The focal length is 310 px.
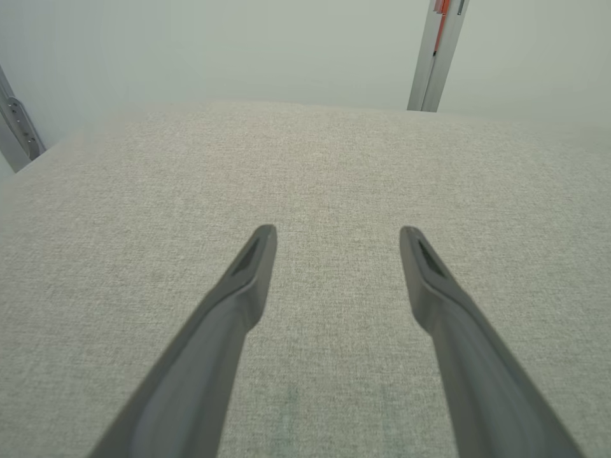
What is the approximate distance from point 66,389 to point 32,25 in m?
0.885

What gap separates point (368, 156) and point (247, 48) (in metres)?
0.525

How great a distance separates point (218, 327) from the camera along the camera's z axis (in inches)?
2.82

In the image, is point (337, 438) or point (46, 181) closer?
point (337, 438)

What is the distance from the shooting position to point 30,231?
0.240 meters

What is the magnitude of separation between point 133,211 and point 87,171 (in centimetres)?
9.6

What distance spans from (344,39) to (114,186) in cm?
57.7

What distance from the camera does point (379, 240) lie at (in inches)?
8.87

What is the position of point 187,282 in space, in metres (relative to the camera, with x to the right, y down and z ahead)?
(-0.074, 0.034, 0.202)

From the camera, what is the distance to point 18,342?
17.8 cm

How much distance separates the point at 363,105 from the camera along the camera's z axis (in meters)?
0.728

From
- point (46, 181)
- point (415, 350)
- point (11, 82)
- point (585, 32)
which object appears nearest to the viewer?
point (415, 350)

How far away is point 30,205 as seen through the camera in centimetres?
26.7

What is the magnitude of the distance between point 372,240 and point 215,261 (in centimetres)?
11.1

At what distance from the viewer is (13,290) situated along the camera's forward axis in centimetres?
20.2

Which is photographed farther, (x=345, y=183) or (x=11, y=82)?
(x=11, y=82)

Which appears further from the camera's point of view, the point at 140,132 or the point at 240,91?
the point at 240,91

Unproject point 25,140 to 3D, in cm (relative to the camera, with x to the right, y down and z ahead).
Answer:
(-72.7, -23.1, 81.5)

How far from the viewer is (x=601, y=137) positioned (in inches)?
15.06

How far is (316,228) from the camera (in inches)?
9.17

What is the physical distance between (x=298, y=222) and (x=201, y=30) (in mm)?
634

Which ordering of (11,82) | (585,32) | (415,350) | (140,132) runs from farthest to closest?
(11,82), (585,32), (140,132), (415,350)

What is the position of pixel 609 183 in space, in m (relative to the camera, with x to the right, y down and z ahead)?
(0.309, -0.046, 0.282)
